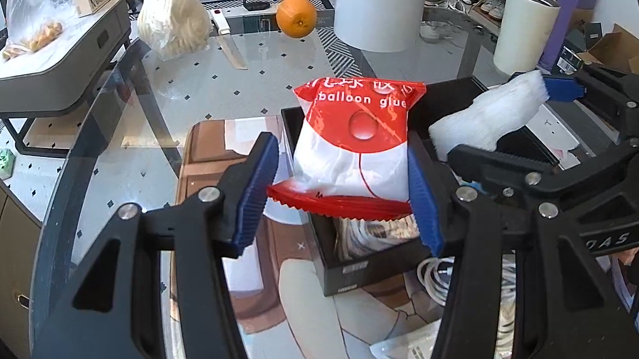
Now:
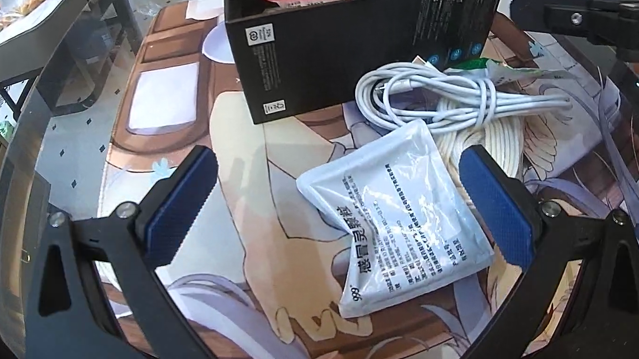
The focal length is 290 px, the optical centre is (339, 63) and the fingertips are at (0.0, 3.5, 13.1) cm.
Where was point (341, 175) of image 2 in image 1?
[411, 347]
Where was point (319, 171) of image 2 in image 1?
[391, 344]
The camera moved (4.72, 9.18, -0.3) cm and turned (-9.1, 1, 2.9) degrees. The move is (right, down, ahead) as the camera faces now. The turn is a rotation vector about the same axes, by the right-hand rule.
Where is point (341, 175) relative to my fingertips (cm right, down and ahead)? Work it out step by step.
Same point in image 1: (411, 347)
Lens distortion: too large to triangulate
Estimated depth ≈ 13.0 cm
Right of the camera ≈ 0.1 cm
Down from the camera ≈ 5.3 cm
Offset = (right, down, depth) - fingertips = (0.1, 5.3, 13.0) - (0.0, 3.5, 13.1) = (0.1, 1.8, -0.1) cm
Would the fingertips close on that exact spot? maybe
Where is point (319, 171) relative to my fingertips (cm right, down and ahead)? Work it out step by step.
Same point in image 1: (391, 344)
Lens distortion: too large to triangulate
Estimated depth ≈ 13.3 cm
Right of the camera ≈ -1.0 cm
Down from the camera ≈ 5.3 cm
Offset = (right, down, depth) - fingertips = (-1.0, 5.3, 13.3) - (0.0, 3.5, 13.1) = (-1.0, 1.8, 0.2) cm
Would the fingertips close on that exact spot? maybe
